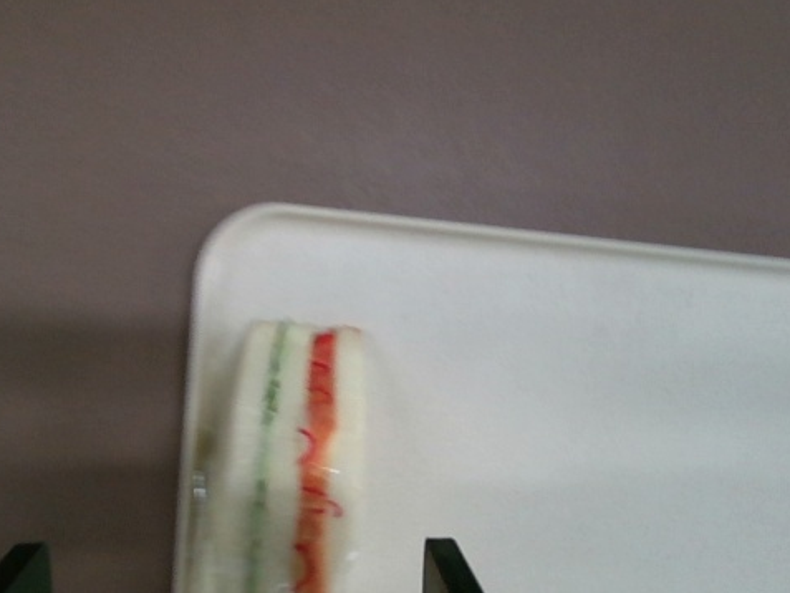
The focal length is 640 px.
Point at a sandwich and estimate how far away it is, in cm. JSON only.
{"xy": [285, 502], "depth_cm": 19.8}
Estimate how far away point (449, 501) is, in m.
0.300
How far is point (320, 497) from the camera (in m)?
0.199
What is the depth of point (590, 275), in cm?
29.7
